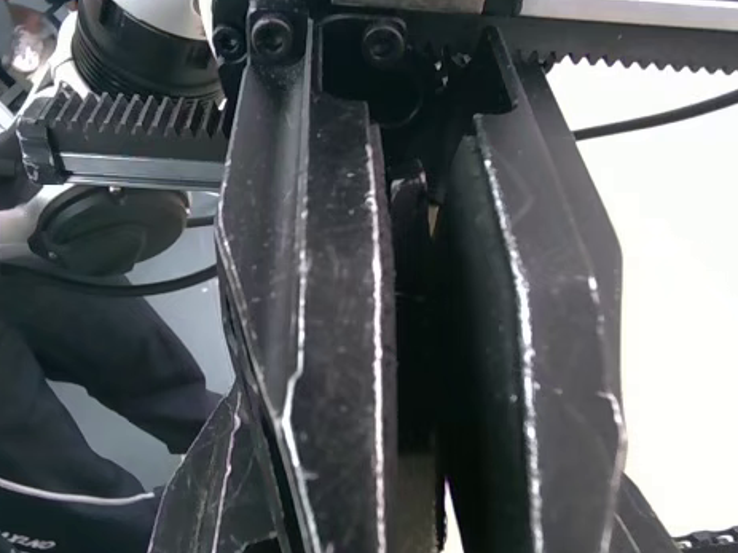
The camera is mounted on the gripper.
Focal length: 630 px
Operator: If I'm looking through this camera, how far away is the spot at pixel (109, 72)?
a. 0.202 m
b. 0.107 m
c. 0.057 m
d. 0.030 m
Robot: a.
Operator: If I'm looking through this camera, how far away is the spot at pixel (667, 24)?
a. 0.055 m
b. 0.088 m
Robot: b.
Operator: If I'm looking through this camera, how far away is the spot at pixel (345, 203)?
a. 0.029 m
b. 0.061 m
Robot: b.
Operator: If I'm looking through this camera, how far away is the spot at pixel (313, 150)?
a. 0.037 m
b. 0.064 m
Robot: b.
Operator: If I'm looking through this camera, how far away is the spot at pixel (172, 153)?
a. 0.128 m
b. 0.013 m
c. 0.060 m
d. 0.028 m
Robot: a.
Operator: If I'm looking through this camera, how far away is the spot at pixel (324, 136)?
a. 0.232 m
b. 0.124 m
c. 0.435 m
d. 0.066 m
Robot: d.
